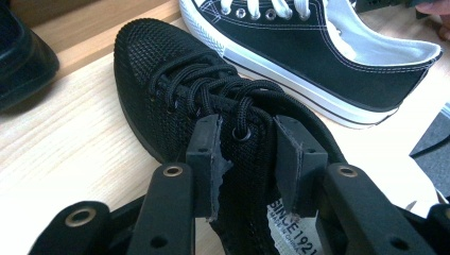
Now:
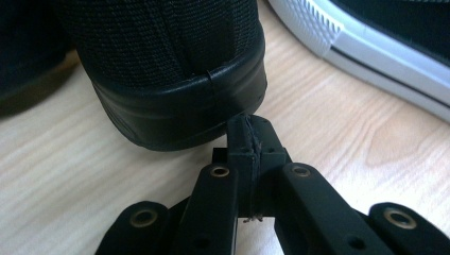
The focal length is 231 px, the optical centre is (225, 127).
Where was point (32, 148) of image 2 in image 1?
[38, 130]
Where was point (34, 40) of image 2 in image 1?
[36, 66]
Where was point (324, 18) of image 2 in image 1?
[214, 40]
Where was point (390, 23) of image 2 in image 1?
[250, 42]
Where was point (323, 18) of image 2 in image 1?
[214, 40]
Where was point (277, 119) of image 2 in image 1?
hidden
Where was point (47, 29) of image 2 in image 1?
[43, 59]
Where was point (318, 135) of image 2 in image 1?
hidden
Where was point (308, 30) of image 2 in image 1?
[210, 47]
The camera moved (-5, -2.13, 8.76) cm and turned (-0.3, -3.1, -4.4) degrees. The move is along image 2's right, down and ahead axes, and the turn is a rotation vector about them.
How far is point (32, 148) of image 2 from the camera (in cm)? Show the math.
Same point in image 1: (38, 130)
Lens distortion: small
Without the rotation = (38, 130) rotated by (0.3, 3.1, 4.4) degrees = (58, 115)
Shift in y = 115 - 148 = -33 px
Pixels from centre = 115 - 127 = -12 px
Depth = (focal length * move down - pixels from centre * move ahead) / shift = (231 * (-2.13) - (-12) * 8.76) / (-33) = (-492.03 - (-105.12)) / (-33) = -386.91 / (-33) = 11.7 cm
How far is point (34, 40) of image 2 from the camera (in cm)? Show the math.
Same point in image 1: (36, 66)
Lens distortion: small
Without the rotation = (36, 66) rotated by (0.3, 3.1, 4.4) degrees = (61, 54)
Shift in x = 61 - 34 = 27 px
Pixels from centre = 61 - 225 = -164 px
Depth = (focal length * move right - pixels from centre * move ahead) / shift = (231 * (-5) - (-164) * 8.76) / 27 = (-1155 - (-1436.64)) / 27 = 281.64 / 27 = 10.4 cm
